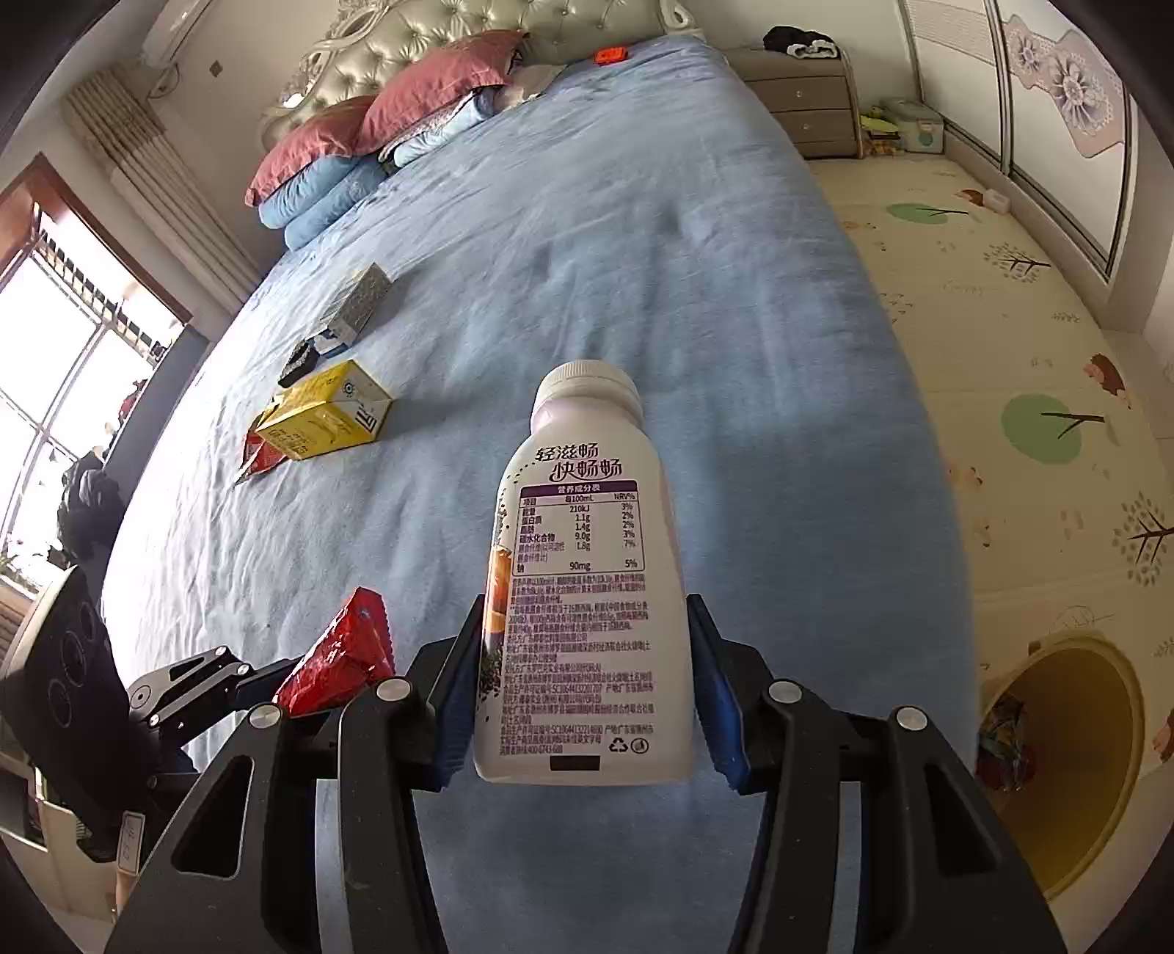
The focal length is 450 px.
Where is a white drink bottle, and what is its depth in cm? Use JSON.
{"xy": [580, 514], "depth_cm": 11.3}
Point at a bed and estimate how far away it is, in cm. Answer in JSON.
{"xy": [661, 257], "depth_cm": 26.5}
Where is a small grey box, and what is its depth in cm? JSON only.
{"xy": [356, 301], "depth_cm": 41.4}
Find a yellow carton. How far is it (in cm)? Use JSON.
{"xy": [327, 419], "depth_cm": 26.4}
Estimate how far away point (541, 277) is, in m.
0.30
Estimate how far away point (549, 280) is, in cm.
29.9
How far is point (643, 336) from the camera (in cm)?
23.2
